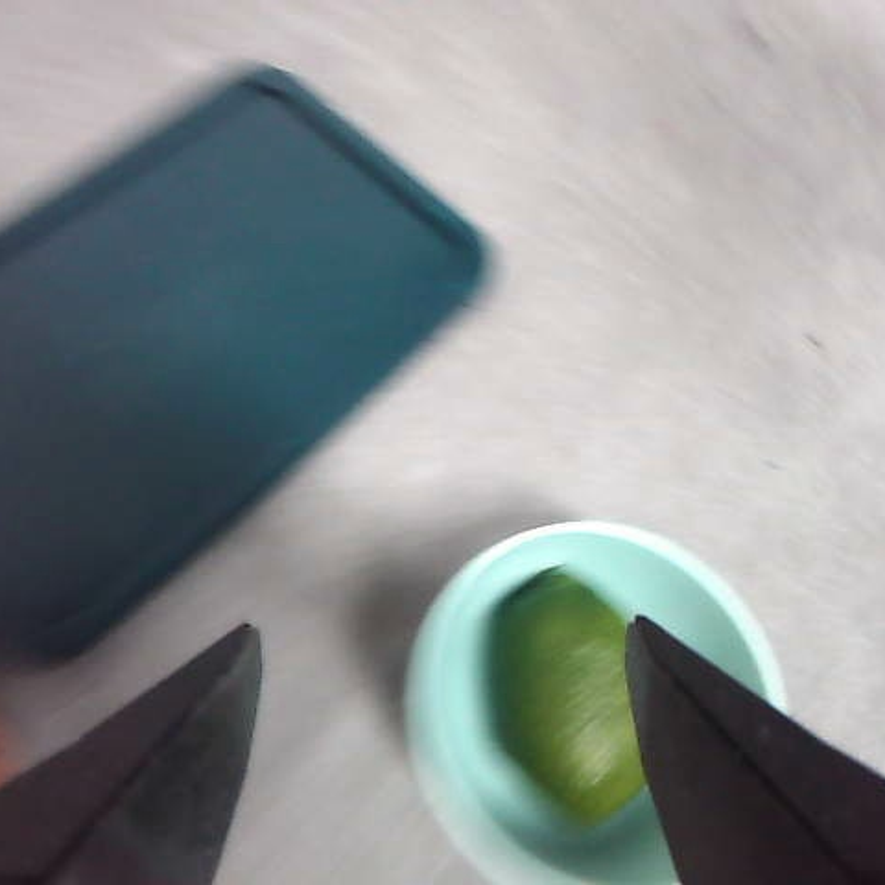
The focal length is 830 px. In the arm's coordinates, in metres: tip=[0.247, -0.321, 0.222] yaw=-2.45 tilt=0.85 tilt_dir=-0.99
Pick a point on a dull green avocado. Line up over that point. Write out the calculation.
Dull green avocado: at (557, 640)
Going straight down, the gripper lands at: (387, 786)
Gap right in the image ≈ 0.053 m
Gap up in the image ≈ 0.040 m
Image right, in the arm's axes = (cos(yaw), sin(yaw)) = (cos(-2.45), sin(-2.45)) = (-0.770, -0.638)
Image up, in the arm's axes = (-sin(yaw), cos(yaw)) = (0.638, -0.770)
Move = gap right × image right + gap up × image up = 0.053 × (-0.770, -0.638) + 0.040 × (0.638, -0.770) = (-0.015, -0.065) m
Target = tip + move = (0.247, -0.321) + (-0.015, -0.065) = (0.232, -0.386) m
Length of the move = √((-0.015)² + (-0.065)²) = 0.067 m
Lined up before moving (within 0.02 m)? 0.067 ≥ 0.02, so no
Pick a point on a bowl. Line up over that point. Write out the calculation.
Bowl: at (480, 793)
Going straight down, the gripper lands at: (387, 786)
Gap right in the image ≈ 0.033 m
Gap up in the image ≈ -0.003 m
Image right, in the arm's axes = (cos(yaw), sin(yaw)) = (cos(-2.45), sin(-2.45)) = (-0.770, -0.638)
Image up, in the arm's axes = (-sin(yaw), cos(yaw)) = (0.638, -0.770)
Move = gap right × image right + gap up × image up = 0.033 × (-0.770, -0.638) + (-0.003) × (0.638, -0.770) = (-0.027, -0.019) m
Target = tip + move = (0.247, -0.321) + (-0.027, -0.019) = (0.220, -0.340) m
Length of the move = √((-0.027)² + (-0.019)²) = 0.033 m
Lined up before moving (within 0.02 m)? 0.033 ≥ 0.02, so no
